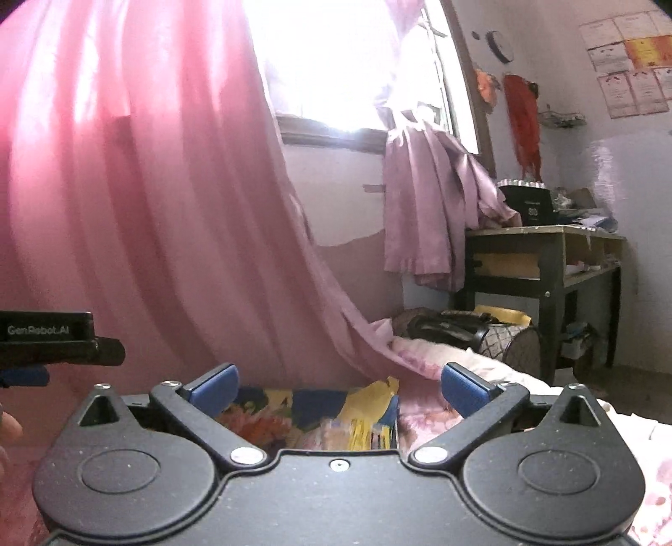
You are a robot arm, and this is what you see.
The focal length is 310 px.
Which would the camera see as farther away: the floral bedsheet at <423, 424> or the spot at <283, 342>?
spot at <283, 342>
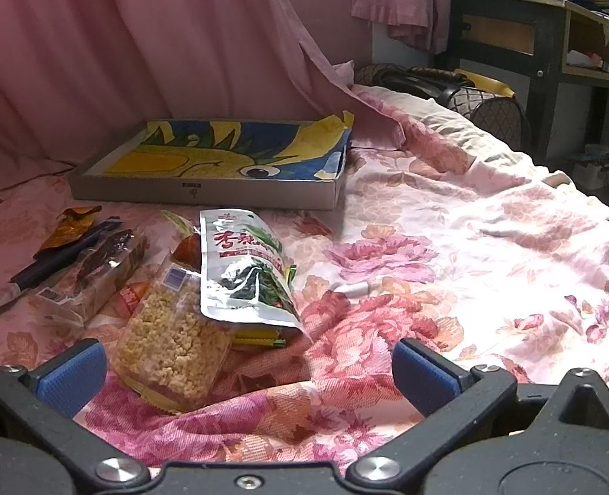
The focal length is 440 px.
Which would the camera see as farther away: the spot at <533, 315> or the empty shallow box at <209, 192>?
empty shallow box at <209, 192>
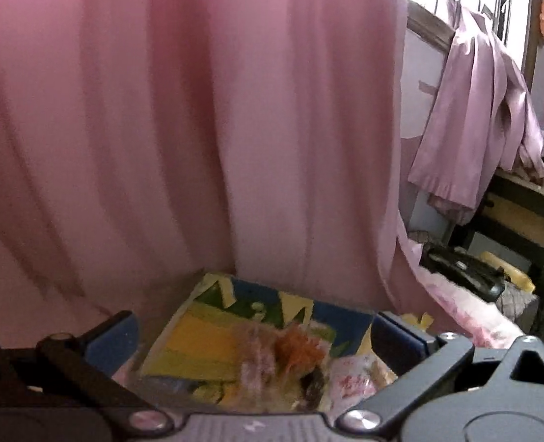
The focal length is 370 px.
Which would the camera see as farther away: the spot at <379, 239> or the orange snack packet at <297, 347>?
spot at <379, 239>
